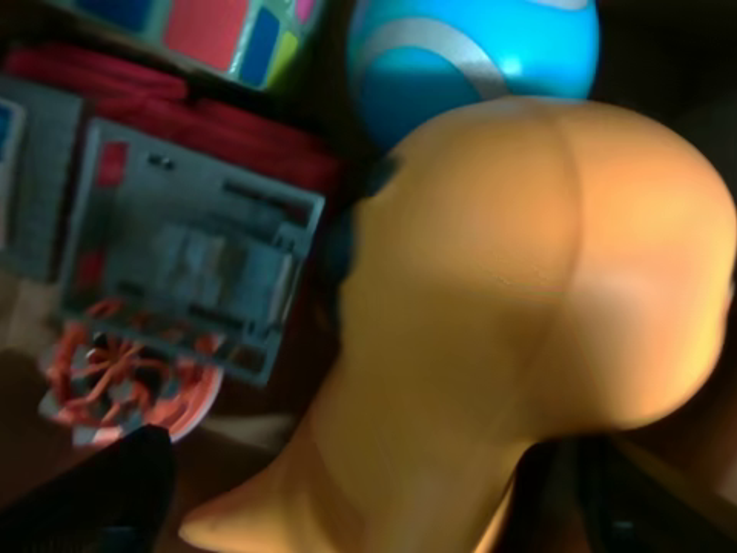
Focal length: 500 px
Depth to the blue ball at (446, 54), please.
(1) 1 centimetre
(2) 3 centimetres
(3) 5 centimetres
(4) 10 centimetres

4

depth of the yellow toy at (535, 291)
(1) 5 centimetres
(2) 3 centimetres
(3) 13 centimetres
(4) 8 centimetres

4

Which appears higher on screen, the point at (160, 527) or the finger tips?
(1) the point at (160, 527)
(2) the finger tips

2

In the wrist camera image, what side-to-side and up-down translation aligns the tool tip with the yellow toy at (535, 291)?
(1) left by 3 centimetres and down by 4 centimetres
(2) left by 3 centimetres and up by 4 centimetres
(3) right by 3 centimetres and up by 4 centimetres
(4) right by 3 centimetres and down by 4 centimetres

3

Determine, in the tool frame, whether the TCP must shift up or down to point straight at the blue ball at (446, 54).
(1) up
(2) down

1

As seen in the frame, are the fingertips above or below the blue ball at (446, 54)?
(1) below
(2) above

1

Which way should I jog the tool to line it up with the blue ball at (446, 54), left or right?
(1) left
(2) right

2

